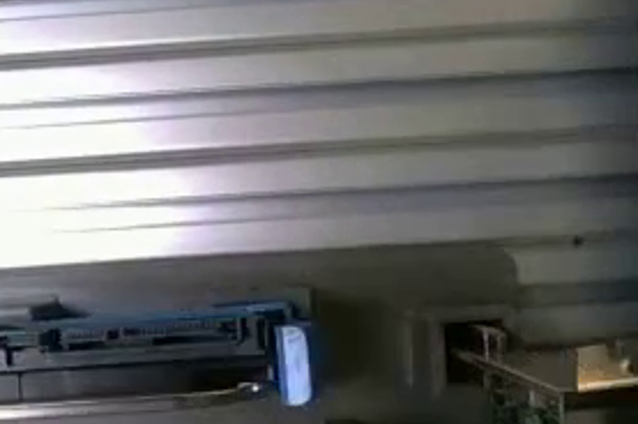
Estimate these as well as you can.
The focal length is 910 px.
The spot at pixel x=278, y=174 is 0 millimeters above the table.
